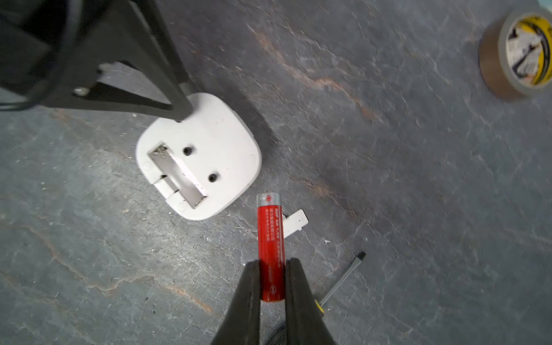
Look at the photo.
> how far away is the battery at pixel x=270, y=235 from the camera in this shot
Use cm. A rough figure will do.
roughly 9 cm
